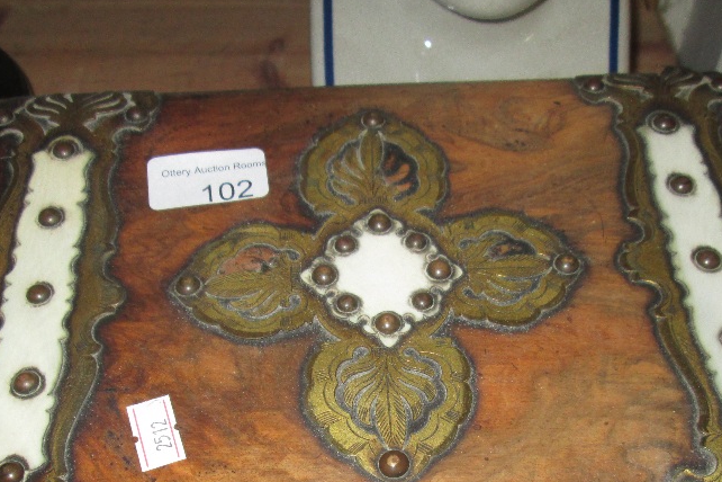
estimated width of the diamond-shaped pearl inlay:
42 millimeters
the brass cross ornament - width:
104 millimeters
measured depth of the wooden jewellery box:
388 millimeters
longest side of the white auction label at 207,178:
37 millimeters
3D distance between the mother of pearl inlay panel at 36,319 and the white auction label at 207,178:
71 millimeters
